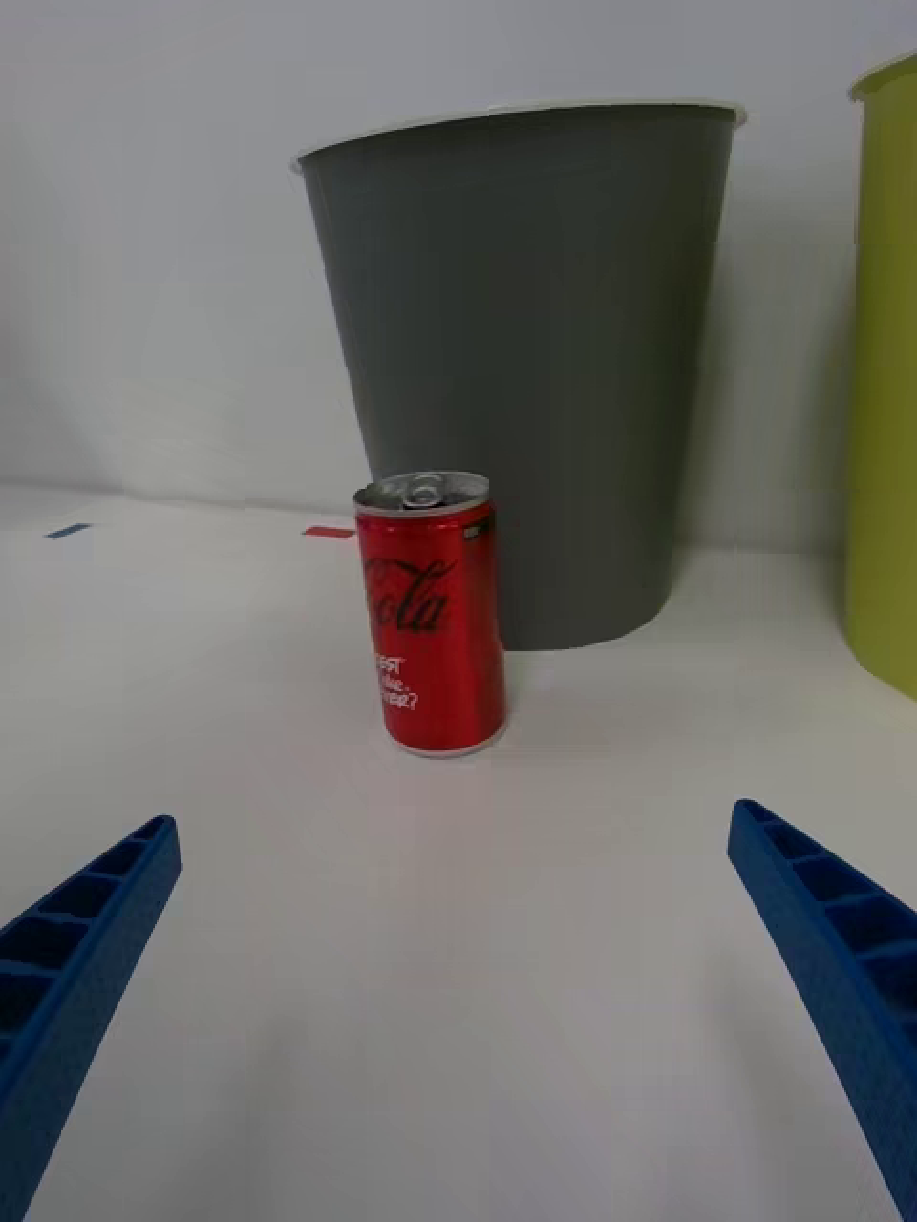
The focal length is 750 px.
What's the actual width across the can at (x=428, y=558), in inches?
About 1.8 in across.
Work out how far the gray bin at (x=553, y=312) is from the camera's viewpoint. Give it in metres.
Maybe 0.297 m.
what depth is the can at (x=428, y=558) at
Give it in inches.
Estimated at 10.3 in.
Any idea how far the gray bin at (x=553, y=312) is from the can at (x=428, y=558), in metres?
My estimate is 0.117 m.
